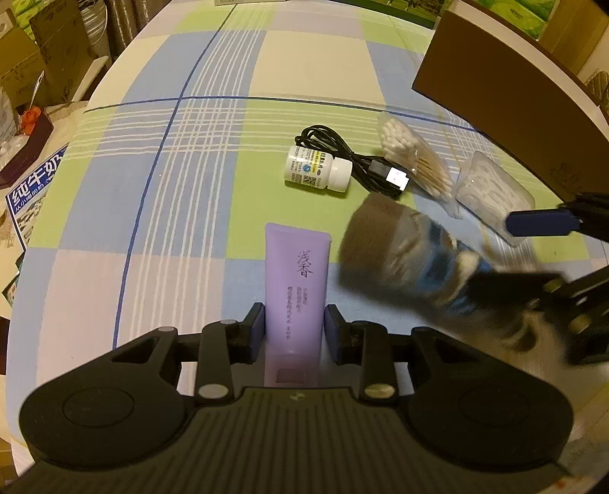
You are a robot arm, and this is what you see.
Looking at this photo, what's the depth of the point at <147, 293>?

17.0 cm

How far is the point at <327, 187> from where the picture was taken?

20.7 cm

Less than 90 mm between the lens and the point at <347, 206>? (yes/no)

No

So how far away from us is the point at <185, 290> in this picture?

17.4 cm

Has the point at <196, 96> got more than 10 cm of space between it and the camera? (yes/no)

Yes

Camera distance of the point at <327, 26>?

34.7 cm

